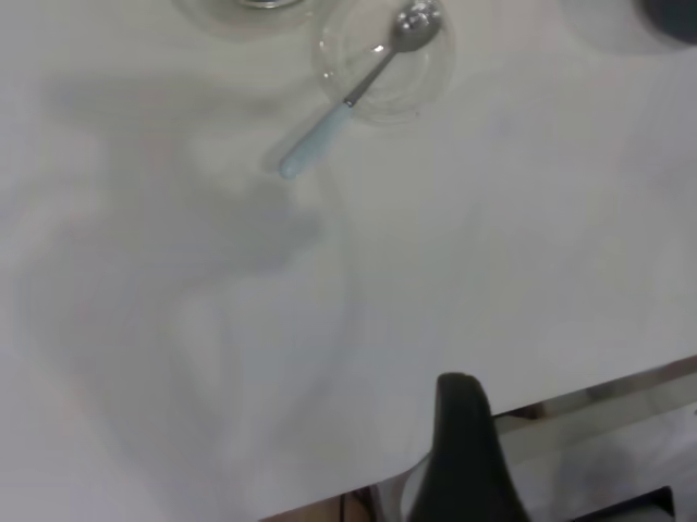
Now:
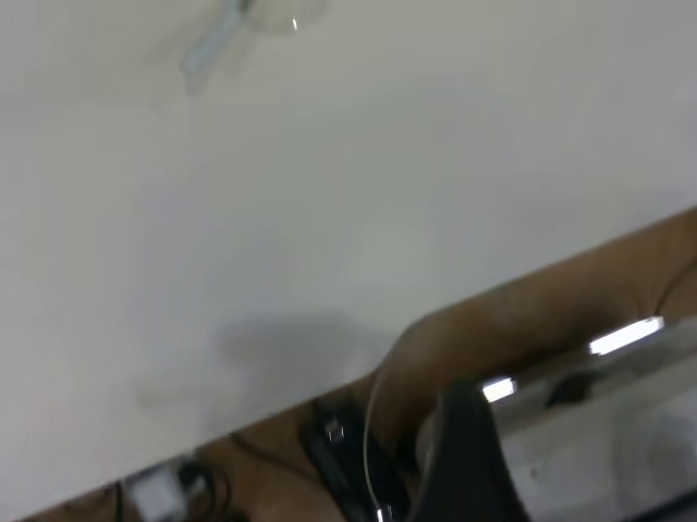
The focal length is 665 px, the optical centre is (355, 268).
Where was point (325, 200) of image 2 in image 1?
[388, 295]
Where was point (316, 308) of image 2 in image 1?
[361, 402]
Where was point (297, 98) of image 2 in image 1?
[379, 185]
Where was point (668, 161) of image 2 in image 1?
out of view
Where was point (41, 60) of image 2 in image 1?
[91, 101]
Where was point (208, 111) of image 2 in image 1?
[281, 187]
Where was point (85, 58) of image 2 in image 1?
[146, 106]
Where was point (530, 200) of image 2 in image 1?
[586, 316]
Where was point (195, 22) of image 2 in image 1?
[281, 82]
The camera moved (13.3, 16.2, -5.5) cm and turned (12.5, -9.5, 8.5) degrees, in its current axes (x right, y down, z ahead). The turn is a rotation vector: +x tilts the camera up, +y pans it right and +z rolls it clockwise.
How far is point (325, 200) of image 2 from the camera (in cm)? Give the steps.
Match in image 1: (388, 295)
Lens distortion: small
Without the rotation = (388, 295) rotated by (-12.5, 9.5, -8.5) degrees = (519, 432)
Disparity in y = 432 - 200 = 232 px
Pixels from centre = 432 - 268 = 164 px
Depth = (focal length * move down - pixels from centre * move ahead) / disparity = (665 * 16.2 - 164 * (-5.5)) / 232 = (10773 - (-902)) / 232 = 11675 / 232 = 50.3 cm
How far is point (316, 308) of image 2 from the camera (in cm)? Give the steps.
Match in image 1: (361, 402)
Lens distortion: small
Without the rotation = (361, 402) rotated by (-12.5, 9.5, -8.5) degrees = (510, 555)
Disparity in y = 555 - 308 = 247 px
Pixels from centre = 555 - 268 = 287 px
Depth = (focal length * move down - pixels from centre * move ahead) / disparity = (665 * 16.2 - 287 * (-5.5)) / 247 = (10773 - (-1578.5)) / 247 = 12351.5 / 247 = 50.0 cm
